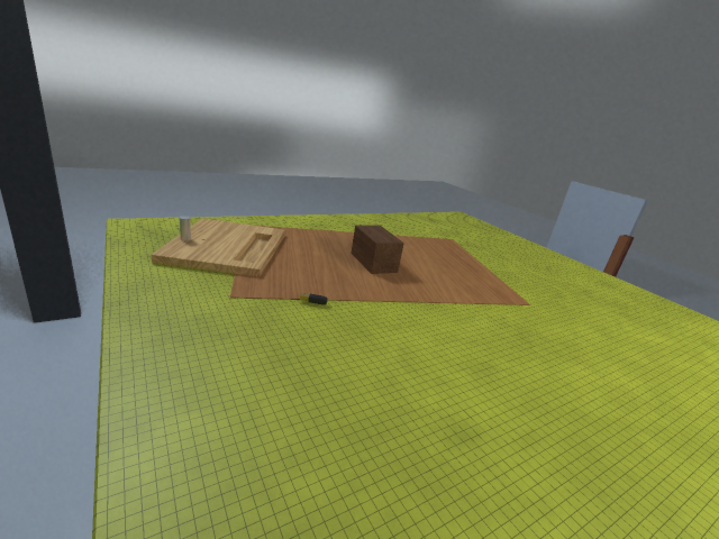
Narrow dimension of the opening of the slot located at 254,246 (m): 0.030
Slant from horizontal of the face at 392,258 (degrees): 90
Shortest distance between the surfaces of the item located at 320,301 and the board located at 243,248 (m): 0.081
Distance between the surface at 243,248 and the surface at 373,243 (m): 0.209
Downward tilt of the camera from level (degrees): 24
